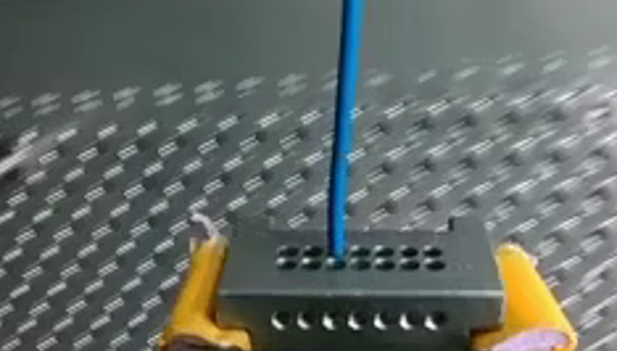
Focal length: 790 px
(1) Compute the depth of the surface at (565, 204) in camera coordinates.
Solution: around 37.0 cm
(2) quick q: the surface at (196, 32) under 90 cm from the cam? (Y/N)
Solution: Y
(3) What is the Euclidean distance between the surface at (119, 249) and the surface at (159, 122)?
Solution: around 7.1 cm
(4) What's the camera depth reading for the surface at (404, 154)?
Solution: around 37.3 cm
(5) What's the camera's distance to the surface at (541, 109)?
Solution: around 35.7 cm
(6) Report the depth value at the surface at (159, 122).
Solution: around 38.5 cm
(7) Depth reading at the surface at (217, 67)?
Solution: around 37.2 cm
